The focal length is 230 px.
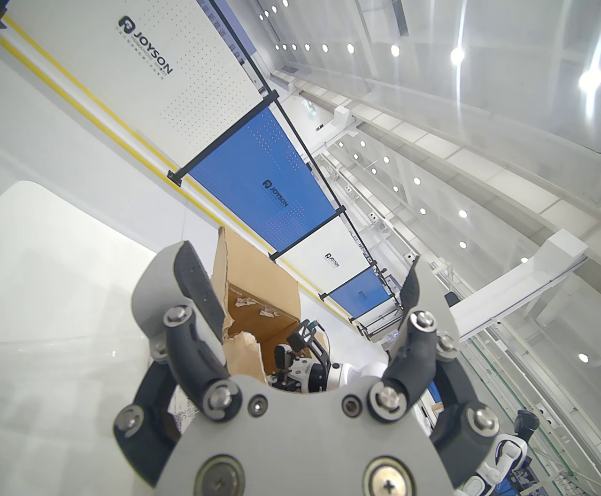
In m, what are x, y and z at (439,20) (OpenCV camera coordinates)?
(3.900, -6.688, 5.945)

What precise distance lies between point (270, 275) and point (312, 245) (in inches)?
99.10

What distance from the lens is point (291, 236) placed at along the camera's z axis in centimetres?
288.6

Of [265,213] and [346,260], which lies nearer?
[265,213]

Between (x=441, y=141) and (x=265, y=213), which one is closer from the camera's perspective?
(x=265, y=213)

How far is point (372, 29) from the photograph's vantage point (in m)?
7.655

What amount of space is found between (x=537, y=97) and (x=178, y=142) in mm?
8707

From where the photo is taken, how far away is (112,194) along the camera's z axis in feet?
4.188

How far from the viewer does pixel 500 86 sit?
5.956 m

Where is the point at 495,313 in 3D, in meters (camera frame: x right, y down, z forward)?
(4.870, 1.707, 5.570)

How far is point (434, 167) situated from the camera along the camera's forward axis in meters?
8.455

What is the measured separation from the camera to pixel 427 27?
250.28 inches

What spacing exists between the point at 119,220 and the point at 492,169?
9.321 metres

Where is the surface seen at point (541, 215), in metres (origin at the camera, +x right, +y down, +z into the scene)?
(6.451, -0.888, 5.716)

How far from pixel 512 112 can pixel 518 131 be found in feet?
1.888

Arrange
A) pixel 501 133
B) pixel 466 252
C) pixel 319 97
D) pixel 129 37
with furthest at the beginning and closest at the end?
1. pixel 319 97
2. pixel 466 252
3. pixel 501 133
4. pixel 129 37

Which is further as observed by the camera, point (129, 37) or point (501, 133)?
point (501, 133)

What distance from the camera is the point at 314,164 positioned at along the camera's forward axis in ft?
7.721

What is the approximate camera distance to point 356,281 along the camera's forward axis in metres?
3.952

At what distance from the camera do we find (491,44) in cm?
540.8

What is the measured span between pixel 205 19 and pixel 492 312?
764.6cm

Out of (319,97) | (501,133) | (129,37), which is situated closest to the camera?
(129,37)

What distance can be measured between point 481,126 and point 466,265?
15.678ft
